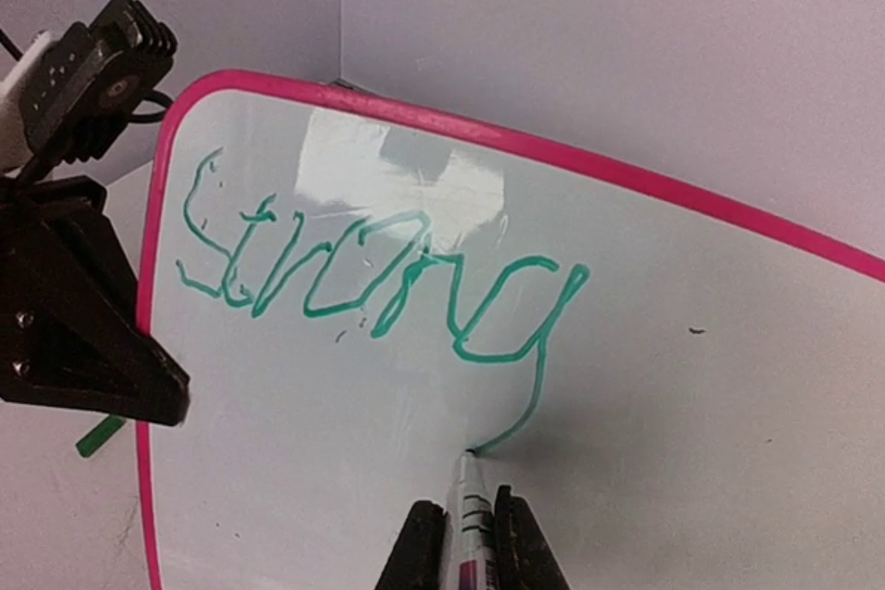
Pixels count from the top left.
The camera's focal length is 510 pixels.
the whiteboard seen at (x=385, y=283) lateral offset from jaws (cm): 2.5 left
forward distance from the jaw tips along the tool axis to the whiteboard seen at (x=385, y=283) (cm): 6.4
the short green stroke seen at (x=295, y=255) range from camera (cm): 14.5
